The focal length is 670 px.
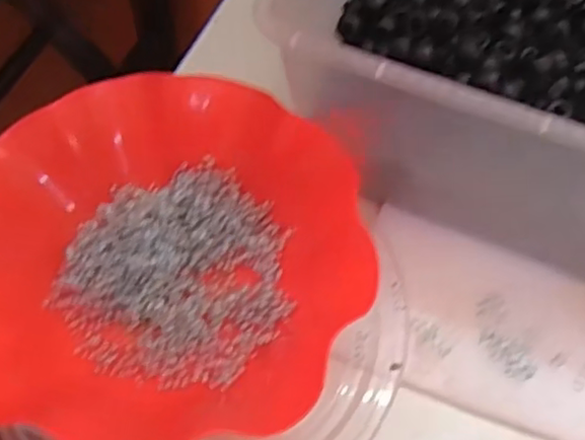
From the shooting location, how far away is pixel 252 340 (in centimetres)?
38.1

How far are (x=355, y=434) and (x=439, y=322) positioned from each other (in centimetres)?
8.5

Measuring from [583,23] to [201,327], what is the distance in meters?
0.311

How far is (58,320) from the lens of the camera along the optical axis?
1.274 feet

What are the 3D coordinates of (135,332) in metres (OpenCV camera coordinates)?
(-0.091, 0.065, 0.384)

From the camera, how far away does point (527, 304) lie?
1.336ft

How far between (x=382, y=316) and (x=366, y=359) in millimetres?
26

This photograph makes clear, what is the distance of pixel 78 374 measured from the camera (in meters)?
0.364

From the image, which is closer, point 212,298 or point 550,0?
point 212,298

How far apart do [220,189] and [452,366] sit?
174 millimetres

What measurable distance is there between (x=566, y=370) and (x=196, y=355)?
0.209m

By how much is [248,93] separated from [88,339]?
17.1 cm

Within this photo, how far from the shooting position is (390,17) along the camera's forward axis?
1.406ft

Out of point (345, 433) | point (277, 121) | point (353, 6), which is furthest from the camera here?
point (353, 6)

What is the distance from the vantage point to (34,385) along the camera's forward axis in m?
0.341

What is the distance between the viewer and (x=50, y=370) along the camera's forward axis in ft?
1.175

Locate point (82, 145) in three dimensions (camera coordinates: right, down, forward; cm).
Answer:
(-13.0, -4.6, 40.9)

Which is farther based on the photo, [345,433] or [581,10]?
[581,10]

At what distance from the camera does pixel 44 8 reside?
56.6cm

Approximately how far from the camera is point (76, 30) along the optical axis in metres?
0.588

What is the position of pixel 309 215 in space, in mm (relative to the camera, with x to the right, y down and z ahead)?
(10, -3, 399)

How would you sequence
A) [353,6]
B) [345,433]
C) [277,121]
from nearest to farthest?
[345,433] < [277,121] < [353,6]
